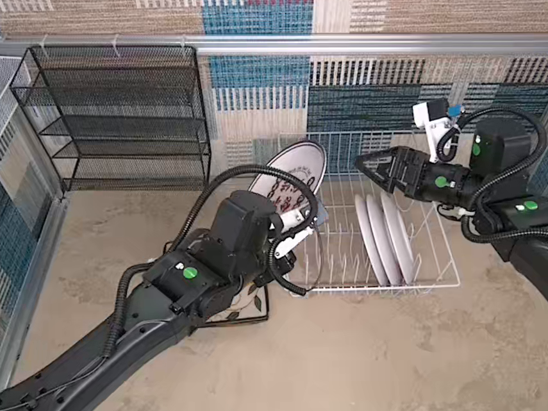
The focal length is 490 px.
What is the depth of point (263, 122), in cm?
114.1
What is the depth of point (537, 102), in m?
1.108
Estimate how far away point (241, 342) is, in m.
0.952
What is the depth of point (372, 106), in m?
1.118
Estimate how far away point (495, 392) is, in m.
0.887
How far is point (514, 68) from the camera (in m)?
1.041
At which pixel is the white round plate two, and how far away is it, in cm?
(372, 251), 89.7 cm
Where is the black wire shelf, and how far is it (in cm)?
(118, 118), 112.1 cm
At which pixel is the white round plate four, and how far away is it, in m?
(396, 226), 0.932 m
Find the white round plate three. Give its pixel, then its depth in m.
(381, 229), 0.920 m
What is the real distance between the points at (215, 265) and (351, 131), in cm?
71.8
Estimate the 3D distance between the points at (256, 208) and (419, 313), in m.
0.577
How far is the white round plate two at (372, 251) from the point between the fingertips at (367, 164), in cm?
20.1
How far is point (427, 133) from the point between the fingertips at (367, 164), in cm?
10.6
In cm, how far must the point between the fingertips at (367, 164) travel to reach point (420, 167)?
11.0
